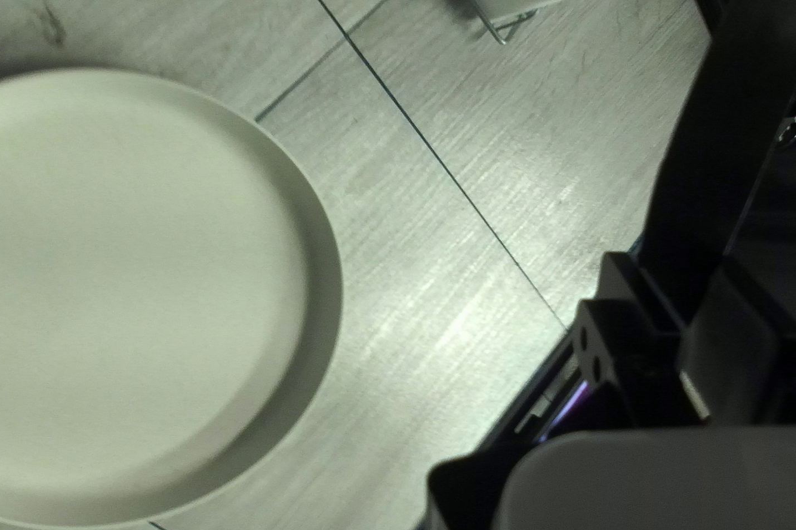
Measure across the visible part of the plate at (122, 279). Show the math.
Real size ≈ 25.2 cm
Edges: (119, 71), (119, 524)
Size in the image = 524 − 71 = 453 px
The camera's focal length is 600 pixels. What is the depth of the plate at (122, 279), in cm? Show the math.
Depth = focal length × real size / size in the image = 600 × 25.2 / 453 = 33.4 cm
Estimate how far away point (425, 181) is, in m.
0.444
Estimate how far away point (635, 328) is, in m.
0.129
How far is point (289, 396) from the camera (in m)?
0.396
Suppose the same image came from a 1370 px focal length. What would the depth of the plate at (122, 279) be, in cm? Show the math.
Depth = focal length × real size / size in the image = 1370 × 25.2 / 453 = 76.2 cm
